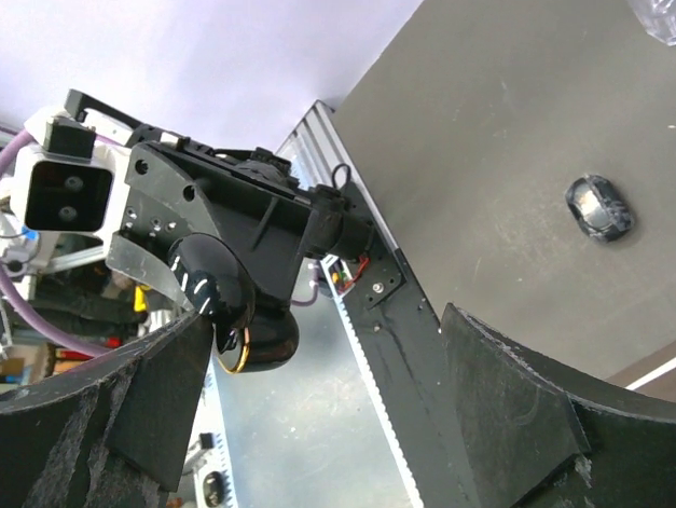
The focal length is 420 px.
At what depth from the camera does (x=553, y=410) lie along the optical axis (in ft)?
0.248

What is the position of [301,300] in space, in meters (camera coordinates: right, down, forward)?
(-0.058, 0.074, 0.672)

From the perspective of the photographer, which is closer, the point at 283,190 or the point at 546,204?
the point at 283,190

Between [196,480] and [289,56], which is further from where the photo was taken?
[196,480]

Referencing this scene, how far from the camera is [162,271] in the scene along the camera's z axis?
0.718 feet

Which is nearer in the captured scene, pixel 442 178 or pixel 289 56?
pixel 442 178

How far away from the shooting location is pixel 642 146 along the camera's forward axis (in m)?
0.379

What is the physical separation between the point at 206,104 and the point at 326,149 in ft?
0.698

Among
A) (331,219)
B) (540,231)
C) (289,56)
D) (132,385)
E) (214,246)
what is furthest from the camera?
(289,56)

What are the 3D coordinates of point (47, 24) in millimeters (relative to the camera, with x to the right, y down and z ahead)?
(-379, -300, 550)

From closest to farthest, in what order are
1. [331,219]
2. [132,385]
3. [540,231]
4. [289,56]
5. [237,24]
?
[132,385] → [540,231] → [331,219] → [237,24] → [289,56]

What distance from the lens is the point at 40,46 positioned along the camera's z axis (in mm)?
567

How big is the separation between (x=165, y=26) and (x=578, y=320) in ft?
2.094

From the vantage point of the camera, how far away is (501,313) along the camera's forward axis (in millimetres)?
439

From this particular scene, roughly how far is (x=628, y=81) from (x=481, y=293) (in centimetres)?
24.7

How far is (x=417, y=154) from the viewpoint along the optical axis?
570mm

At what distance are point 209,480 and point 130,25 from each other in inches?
28.12

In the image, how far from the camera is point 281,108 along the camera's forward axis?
0.756m

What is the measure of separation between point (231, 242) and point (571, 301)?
34.1 centimetres

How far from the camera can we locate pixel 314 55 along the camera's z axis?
69.7cm

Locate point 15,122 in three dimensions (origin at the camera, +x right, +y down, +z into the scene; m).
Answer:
(-0.486, -0.198, 0.632)

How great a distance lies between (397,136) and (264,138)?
0.976 ft

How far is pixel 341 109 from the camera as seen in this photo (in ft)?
2.340
